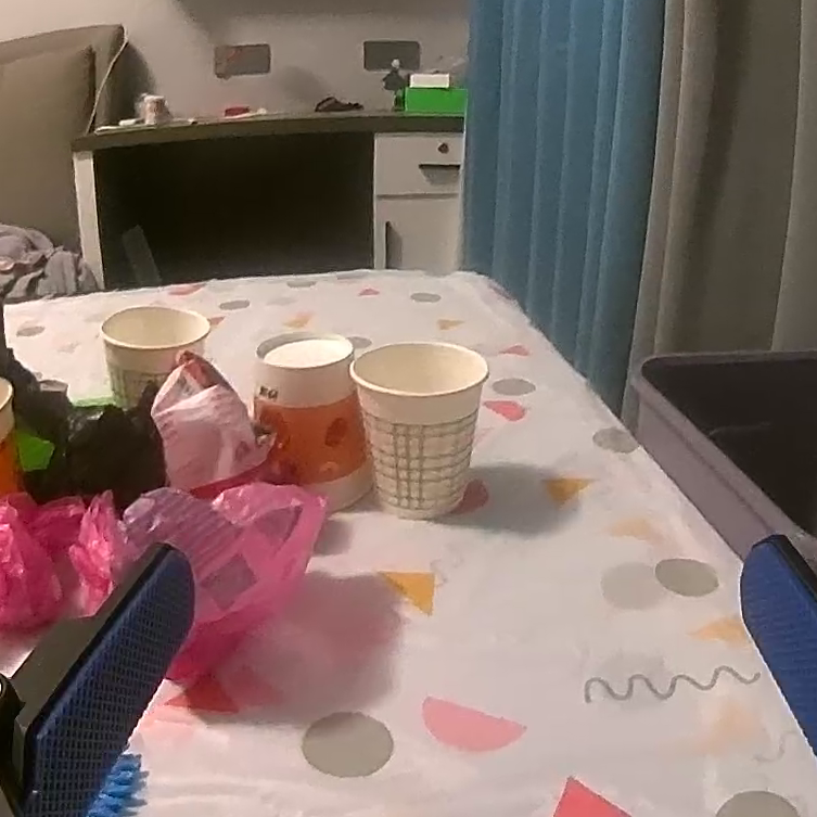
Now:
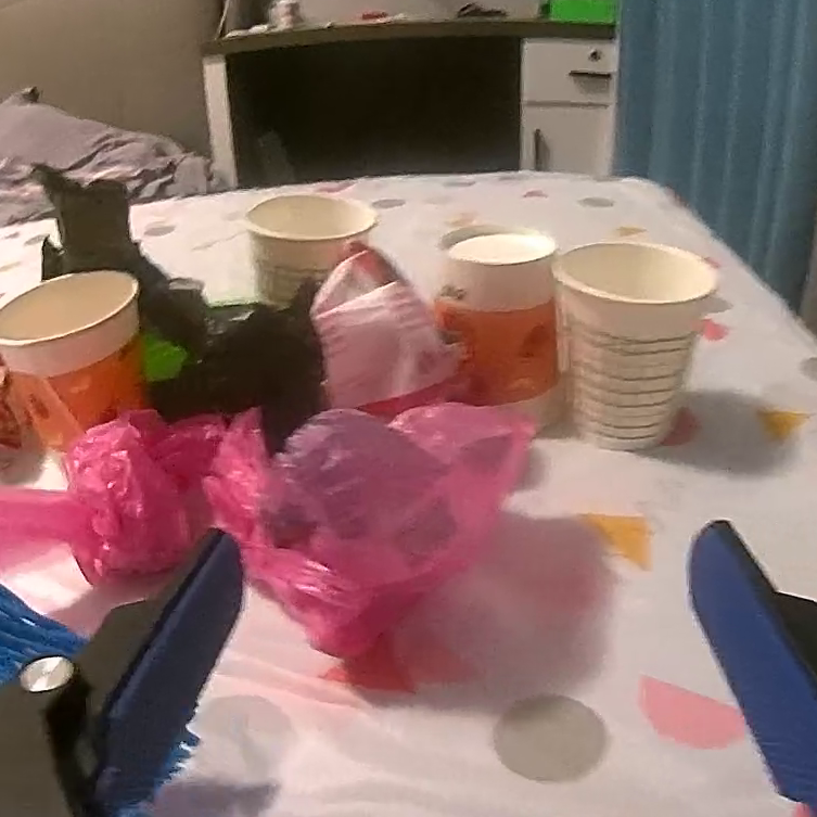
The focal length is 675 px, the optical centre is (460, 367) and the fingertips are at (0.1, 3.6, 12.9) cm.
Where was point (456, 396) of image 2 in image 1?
[269, 478]
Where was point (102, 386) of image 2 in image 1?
out of view
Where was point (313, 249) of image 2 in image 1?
[154, 356]
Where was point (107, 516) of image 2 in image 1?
out of view
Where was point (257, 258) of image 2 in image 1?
[110, 363]
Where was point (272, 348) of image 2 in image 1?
[122, 442]
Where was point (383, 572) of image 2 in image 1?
[200, 615]
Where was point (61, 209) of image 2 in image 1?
out of view
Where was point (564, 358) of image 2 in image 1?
[367, 444]
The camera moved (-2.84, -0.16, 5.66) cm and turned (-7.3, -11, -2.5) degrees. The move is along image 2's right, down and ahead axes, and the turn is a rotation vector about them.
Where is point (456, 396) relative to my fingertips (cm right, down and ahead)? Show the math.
Match in image 1: (269, 478)
Lens distortion: too large to triangulate
Depth ≈ 27.6 cm
Right of the camera = (x - centre x) × depth / focal length = (456 - 460) × 27.6 / 675 = -0.2 cm
Down from the camera = (y - centre y) × depth / focal length = (396 - 367) × 27.6 / 675 = 1.2 cm
Offset = (right, down, depth) - fingertips = (-0.2, 1.2, 27.6) - (0.1, 3.6, 12.9) = (-0.3, -2.4, 14.7) cm
Between the fingers? no
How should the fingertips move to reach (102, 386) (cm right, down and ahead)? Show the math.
Match in image 1: out of view, so can't triangulate
Depth ≈ 25.7 cm
Right of the camera ≈ -15.2 cm
Down from the camera ≈ 0.8 cm
Offset = (right, down, depth) - fingertips = (-15.2, 0.8, 25.7) - (0.1, 3.6, 12.9) = (-15.3, -2.8, 12.8) cm
Between the fingers? no
